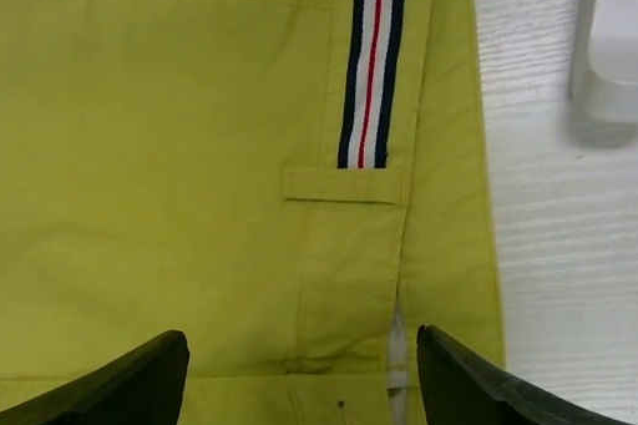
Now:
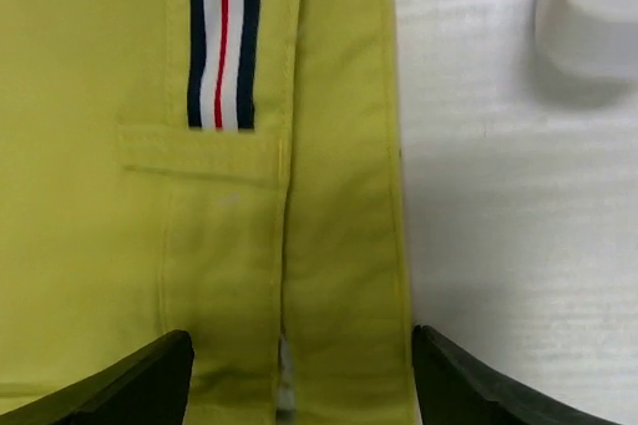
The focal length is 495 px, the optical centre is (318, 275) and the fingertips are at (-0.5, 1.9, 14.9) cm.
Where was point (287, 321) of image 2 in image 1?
[402, 308]
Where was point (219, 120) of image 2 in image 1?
[361, 162]
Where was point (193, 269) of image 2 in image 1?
[331, 270]
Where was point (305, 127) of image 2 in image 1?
[421, 167]
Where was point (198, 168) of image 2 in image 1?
[343, 196]
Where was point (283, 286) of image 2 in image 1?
[399, 282]
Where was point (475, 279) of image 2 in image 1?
[543, 272]
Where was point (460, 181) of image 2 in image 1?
[527, 201]
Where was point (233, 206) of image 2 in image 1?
[366, 221]
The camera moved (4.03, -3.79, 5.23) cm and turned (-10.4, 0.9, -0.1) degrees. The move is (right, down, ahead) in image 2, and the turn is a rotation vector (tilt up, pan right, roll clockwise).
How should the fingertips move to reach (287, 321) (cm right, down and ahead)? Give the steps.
Same point in image 1: (402, 308)
Lens distortion: small
With the camera's turn undone = (402, 308) rotated by (10.4, -0.9, 0.1) degrees = (394, 218)
Shift in x = 394 - 287 = 107 px
Pixels from centre = 394 - 318 = 76 px
Depth = (focal length * move right - pixels from centre * move ahead) / shift = (495 * 4.03 - 76 * 5.23) / 107 = (1994.85 - 397.48) / 107 = 1597.37 / 107 = 14.9 cm
Right of the camera = (x - centre x) * depth / focal length = (287 - 318) * 14.9 / 495 = -0.9 cm
Down from the camera = (y - centre y) * depth / focal length = (321 - 275) * 14.9 / 495 = 1.4 cm
Offset = (right, down, depth) - fingertips = (-0.9, 1.4, 14.9) - (-0.5, 1.9, 14.9) = (-0.4, -0.5, 0.0) cm
Between the fingers? yes
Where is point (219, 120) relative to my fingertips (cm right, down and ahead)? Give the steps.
Same point in image 1: (361, 162)
Lens distortion: small
With the camera's turn undone = (361, 162) rotated by (10.4, -0.9, 0.1) degrees = (356, 63)
Shift in x = 356 - 219 = 137 px
Pixels from centre = 356 - 318 = 38 px
Depth = (focal length * move right - pixels from centre * move ahead) / shift = (495 * 4.03 - 38 * 5.23) / 137 = (1994.85 - 198.74) / 137 = 1796.11 / 137 = 13.1 cm
Right of the camera = (x - centre x) * depth / focal length = (219 - 318) * 13.1 / 495 = -2.6 cm
Down from the camera = (y - centre y) * depth / focal length = (120 - 275) * 13.1 / 495 = -4.1 cm
Offset = (right, down, depth) - fingertips = (-2.6, -4.1, 13.1) - (-0.5, 1.9, 14.9) = (-2.1, -6.0, -1.8) cm
Between the fingers? no
